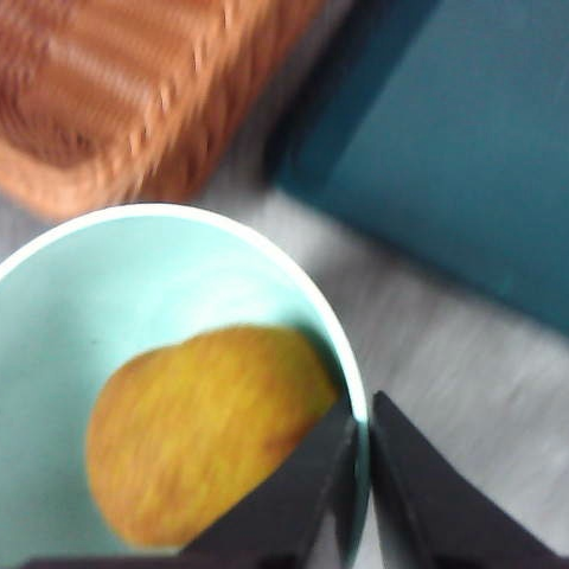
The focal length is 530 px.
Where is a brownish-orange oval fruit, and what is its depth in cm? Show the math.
Location: (195, 421)
Edge pixels: (96, 502), (301, 335)
Apparent size = sqrt((301 - 96)^2 + (502 - 335)^2) = 264 px
True size: about 6.6 cm
Depth = focal length * true size / apparent size = 530 * 6.6 / 264 = 13.2 cm
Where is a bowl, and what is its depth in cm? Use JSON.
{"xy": [123, 281], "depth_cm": 15.9}
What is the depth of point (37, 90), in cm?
29.9
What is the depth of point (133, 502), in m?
0.130
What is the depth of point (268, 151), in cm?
25.2
